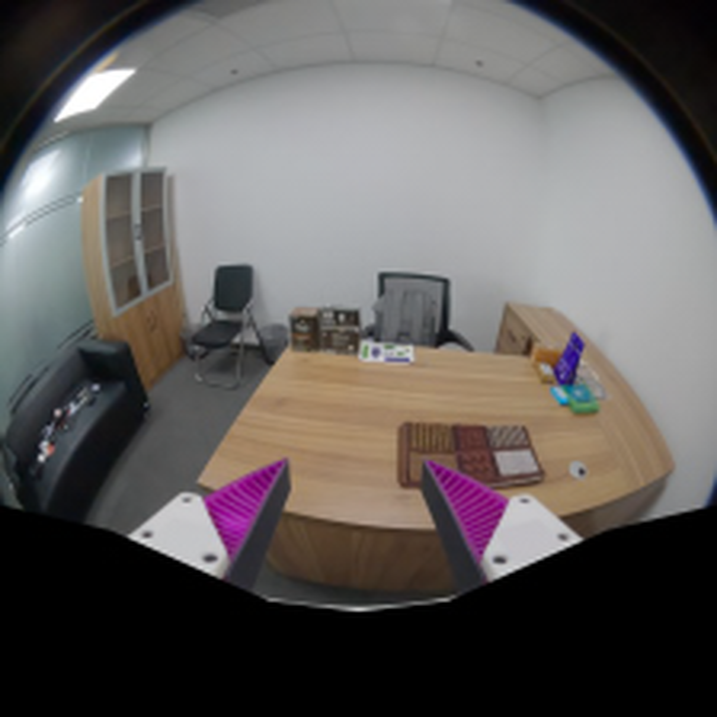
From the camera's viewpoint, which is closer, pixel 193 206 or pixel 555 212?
pixel 555 212

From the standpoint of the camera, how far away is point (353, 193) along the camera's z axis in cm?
168.9

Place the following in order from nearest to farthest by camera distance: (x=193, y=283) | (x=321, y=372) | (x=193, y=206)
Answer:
(x=321, y=372), (x=193, y=206), (x=193, y=283)

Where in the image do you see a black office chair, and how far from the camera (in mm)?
(411, 308), 1422 mm

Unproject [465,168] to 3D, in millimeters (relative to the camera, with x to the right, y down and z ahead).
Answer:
(731, -1297, 1484)

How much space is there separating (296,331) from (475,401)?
2.114ft

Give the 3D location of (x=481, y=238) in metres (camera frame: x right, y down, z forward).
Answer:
(0.875, -0.848, 1.733)

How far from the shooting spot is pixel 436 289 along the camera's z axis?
1.512m

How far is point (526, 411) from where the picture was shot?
2.418ft

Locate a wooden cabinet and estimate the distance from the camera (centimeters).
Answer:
(139,273), 157.1 centimeters

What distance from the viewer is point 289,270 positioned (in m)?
2.026

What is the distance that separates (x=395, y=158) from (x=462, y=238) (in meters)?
0.735

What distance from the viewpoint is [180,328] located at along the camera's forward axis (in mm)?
2263

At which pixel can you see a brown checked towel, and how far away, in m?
(472,449), 0.603 m

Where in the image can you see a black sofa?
(65,417)

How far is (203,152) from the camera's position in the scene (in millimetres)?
1504

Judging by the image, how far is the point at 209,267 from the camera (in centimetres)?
207.2

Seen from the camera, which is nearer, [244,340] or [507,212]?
[507,212]

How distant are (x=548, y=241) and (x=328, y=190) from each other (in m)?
1.683

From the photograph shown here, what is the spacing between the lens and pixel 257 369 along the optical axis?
2211 millimetres

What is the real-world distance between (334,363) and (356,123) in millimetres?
1663

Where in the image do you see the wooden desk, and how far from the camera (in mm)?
(337, 417), 724 mm
